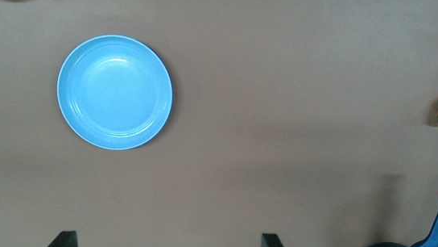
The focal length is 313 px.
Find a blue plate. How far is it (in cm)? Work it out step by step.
Pixel: (114, 92)
Opposite edges: (57, 92), (172, 92)
Size in pixels = 172 - 57 = 115 px
Actual size: about 19.8 cm
Depth = focal length * actual size / size in pixels = 313 * 19.8 / 115 = 53.9 cm
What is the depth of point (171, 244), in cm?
62.0
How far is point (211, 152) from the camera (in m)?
0.579
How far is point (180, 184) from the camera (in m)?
0.592
